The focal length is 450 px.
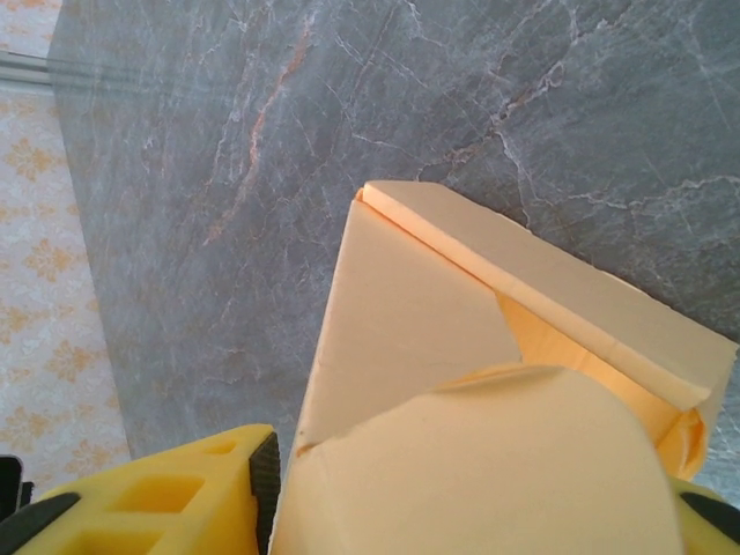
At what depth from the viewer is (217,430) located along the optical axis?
0.360 meters

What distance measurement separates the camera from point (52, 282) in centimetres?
61.9

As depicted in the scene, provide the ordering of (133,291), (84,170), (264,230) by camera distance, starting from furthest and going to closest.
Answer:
(84,170)
(133,291)
(264,230)

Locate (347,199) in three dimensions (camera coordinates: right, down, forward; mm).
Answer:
(-13, -34, 208)

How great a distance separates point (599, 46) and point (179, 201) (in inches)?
12.09

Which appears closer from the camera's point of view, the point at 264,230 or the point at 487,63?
the point at 487,63

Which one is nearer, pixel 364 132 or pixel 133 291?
pixel 364 132

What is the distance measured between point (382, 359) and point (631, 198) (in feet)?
0.286

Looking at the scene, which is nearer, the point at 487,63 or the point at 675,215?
the point at 675,215

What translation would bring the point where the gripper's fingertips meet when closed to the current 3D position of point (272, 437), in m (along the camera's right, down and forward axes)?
(-0.020, -0.004, -0.007)

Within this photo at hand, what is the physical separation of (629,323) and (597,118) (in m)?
0.060

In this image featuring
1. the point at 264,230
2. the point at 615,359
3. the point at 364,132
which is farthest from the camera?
the point at 264,230

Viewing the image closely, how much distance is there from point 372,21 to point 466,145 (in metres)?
0.069

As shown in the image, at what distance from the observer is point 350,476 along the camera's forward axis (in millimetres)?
58

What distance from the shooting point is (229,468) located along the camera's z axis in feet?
0.231

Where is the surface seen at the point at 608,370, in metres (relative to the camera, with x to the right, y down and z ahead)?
(0.051, 0.021, 0.097)

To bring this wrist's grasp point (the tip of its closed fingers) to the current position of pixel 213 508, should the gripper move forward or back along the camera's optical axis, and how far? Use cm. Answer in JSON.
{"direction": "back", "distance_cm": 3.3}

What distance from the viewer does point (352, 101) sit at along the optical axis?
196 millimetres

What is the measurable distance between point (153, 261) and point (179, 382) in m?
0.112

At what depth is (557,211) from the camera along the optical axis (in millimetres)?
140

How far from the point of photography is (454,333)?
96mm

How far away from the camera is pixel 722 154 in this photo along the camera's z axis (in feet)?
0.357

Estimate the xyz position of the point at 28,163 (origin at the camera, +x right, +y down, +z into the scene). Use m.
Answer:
(-0.478, -0.152, 0.618)

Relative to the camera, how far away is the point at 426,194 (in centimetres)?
14.9

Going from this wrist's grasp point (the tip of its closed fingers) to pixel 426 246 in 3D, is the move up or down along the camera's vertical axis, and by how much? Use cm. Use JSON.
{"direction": "up", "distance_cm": 4.2}

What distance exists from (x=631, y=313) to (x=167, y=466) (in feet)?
0.354

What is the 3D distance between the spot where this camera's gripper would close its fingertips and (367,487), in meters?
0.038
